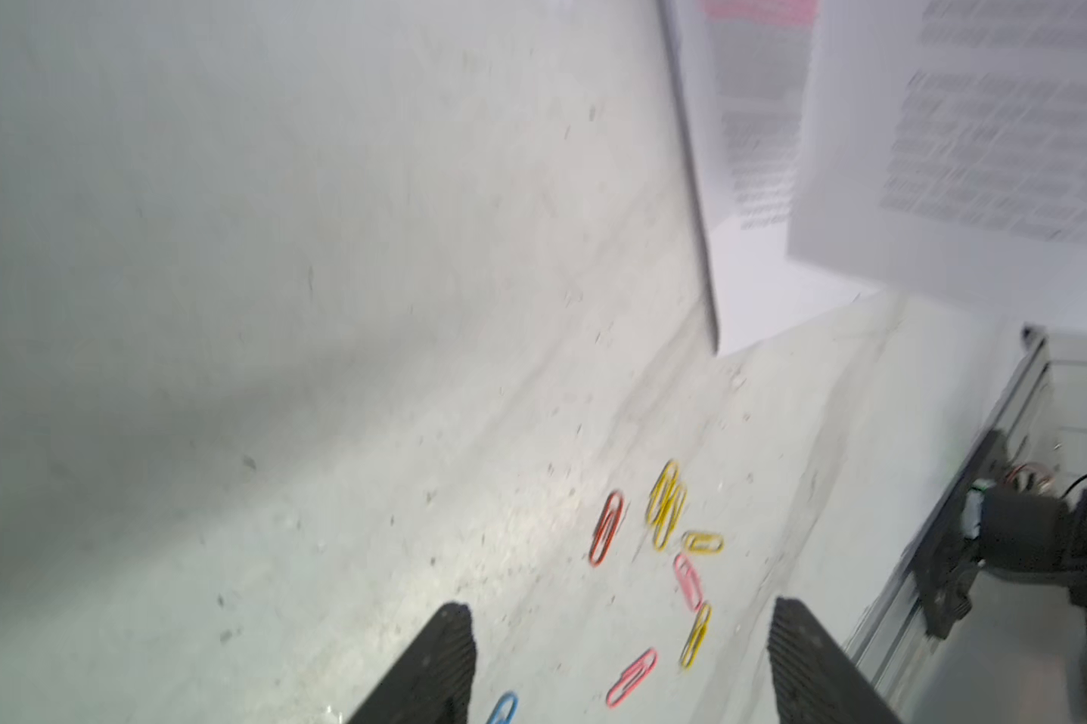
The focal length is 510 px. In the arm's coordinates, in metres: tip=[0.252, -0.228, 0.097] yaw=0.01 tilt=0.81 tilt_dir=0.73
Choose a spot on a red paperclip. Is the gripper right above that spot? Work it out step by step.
Red paperclip: at (610, 516)
Where the gripper would land: (445, 510)
Offset right in the picture ≈ 0.067 m
Offset up in the picture ≈ -0.015 m
Picture right, in the arm's axes = (cos(yaw), sin(yaw)) = (cos(0.01), sin(0.01)) = (1.000, 0.010)
Picture up, in the arm's axes = (-sin(yaw), cos(yaw)) = (-0.010, 1.000)
Move = offset right · picture right + offset up · picture up = 0.067 · (1.000, 0.010) + (-0.015) · (-0.010, 1.000) = (0.067, -0.014) m
Goal = tip + move = (0.252, -0.228) + (0.067, -0.014) = (0.319, -0.242) m
Length of the move = √(0.067² + (-0.014)²) = 0.068 m
Lined up (within 0.02 m)? 0.068 ≥ 0.02, so no
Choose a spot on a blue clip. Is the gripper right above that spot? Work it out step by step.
Blue clip: at (500, 721)
Where the gripper would land: (445, 510)
Offset right in the picture ≈ 0.019 m
Offset up in the picture ≈ -0.071 m
Picture right, in the arm's axes = (cos(yaw), sin(yaw)) = (cos(0.01), sin(0.01)) = (1.000, 0.010)
Picture up, in the arm's axes = (-sin(yaw), cos(yaw)) = (-0.010, 1.000)
Move = offset right · picture right + offset up · picture up = 0.019 · (1.000, 0.010) + (-0.071) · (-0.010, 1.000) = (0.020, -0.071) m
Goal = tip + move = (0.252, -0.228) + (0.020, -0.071) = (0.272, -0.299) m
Length of the move = √(0.020² + (-0.071)²) = 0.074 m
Lined up (within 0.02 m)? 0.074 ≥ 0.02, so no
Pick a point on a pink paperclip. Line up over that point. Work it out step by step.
Pink paperclip: at (686, 573)
Where the gripper would land: (445, 510)
Offset right in the picture ≈ 0.110 m
Offset up in the picture ≈ -0.046 m
Picture right, in the arm's axes = (cos(yaw), sin(yaw)) = (cos(0.01), sin(0.01)) = (1.000, 0.010)
Picture up, in the arm's axes = (-sin(yaw), cos(yaw)) = (-0.010, 1.000)
Move = offset right · picture right + offset up · picture up = 0.110 · (1.000, 0.010) + (-0.046) · (-0.010, 1.000) = (0.110, -0.045) m
Goal = tip + move = (0.252, -0.228) + (0.110, -0.045) = (0.362, -0.273) m
Length of the move = √(0.110² + (-0.045)²) = 0.119 m
Lined up before the move (within 0.02 m)? 0.119 ≥ 0.02, so no
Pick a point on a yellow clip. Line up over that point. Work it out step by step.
Yellow clip: at (701, 617)
Where the gripper would land: (445, 510)
Offset right in the picture ≈ 0.120 m
Offset up in the picture ≈ -0.068 m
Picture right, in the arm's axes = (cos(yaw), sin(yaw)) = (cos(0.01), sin(0.01)) = (1.000, 0.010)
Picture up, in the arm's axes = (-sin(yaw), cos(yaw)) = (-0.010, 1.000)
Move = offset right · picture right + offset up · picture up = 0.120 · (1.000, 0.010) + (-0.068) · (-0.010, 1.000) = (0.121, -0.067) m
Goal = tip + move = (0.252, -0.228) + (0.121, -0.067) = (0.373, -0.295) m
Length of the move = √(0.121² + (-0.067)²) = 0.138 m
Lined up before the move (within 0.02 m)? 0.138 ≥ 0.02, so no
